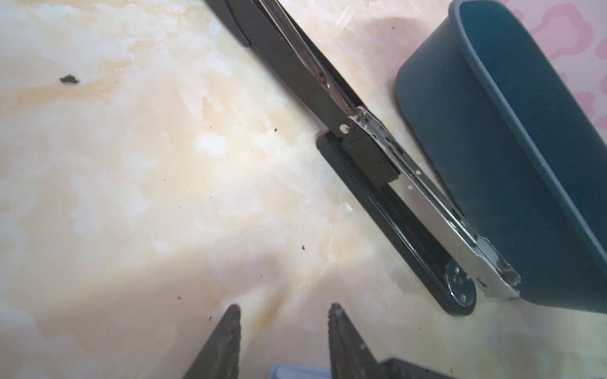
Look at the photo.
Farther one, the spot at (471, 66) or the spot at (145, 86)? Answer in a sentence. Of the two, the spot at (471, 66) and the spot at (145, 86), the farther is the spot at (471, 66).
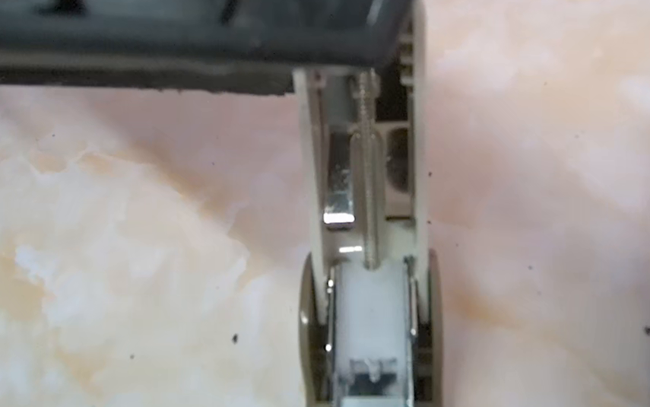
Farther one, the spot at (473, 389) or the spot at (550, 111)? Answer in a sentence. Of the two, the spot at (473, 389) and the spot at (550, 111), the farther is the spot at (550, 111).
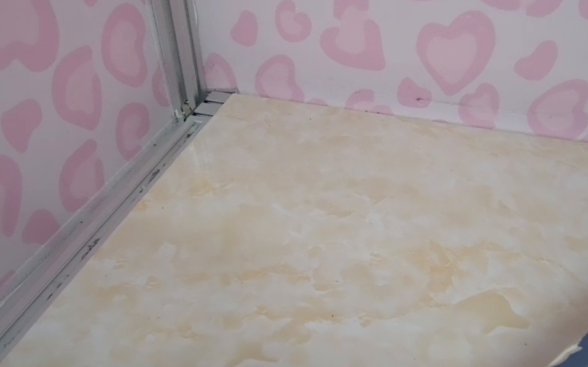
Farther one, the spot at (536, 307) or the spot at (463, 164)? Answer in a sentence. Of the two, the spot at (536, 307) and the spot at (463, 164), the farther is the spot at (463, 164).
